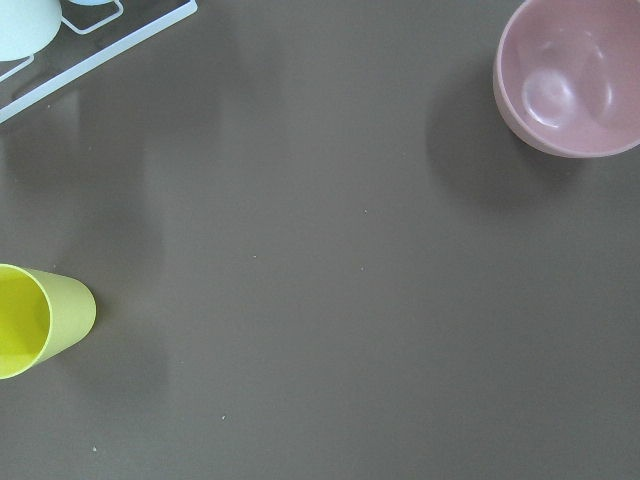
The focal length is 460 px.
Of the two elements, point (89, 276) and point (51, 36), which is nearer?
point (51, 36)

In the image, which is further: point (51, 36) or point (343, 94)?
point (343, 94)

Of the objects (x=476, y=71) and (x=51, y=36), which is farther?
(x=476, y=71)

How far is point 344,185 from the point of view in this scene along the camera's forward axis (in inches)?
15.59

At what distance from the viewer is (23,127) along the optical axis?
15.82 inches

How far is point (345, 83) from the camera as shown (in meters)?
0.401

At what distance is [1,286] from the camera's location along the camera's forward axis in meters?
0.353

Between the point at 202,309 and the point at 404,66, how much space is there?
0.270m

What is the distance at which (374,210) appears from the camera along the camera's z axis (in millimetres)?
394

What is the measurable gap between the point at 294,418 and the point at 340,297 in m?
0.107

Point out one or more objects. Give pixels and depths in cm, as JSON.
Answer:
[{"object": "yellow cup", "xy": [41, 320], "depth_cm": 39.2}]

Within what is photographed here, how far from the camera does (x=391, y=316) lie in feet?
1.278

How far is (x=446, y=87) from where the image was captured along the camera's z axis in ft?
1.310

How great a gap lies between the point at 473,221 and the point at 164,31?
0.314 metres

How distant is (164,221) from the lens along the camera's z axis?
1.300 ft

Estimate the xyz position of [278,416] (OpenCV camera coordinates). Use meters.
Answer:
(-0.034, 0.145, 0.386)

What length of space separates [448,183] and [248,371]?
23.2 cm

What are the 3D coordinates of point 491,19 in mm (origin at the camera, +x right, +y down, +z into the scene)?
(149, -193, 402)
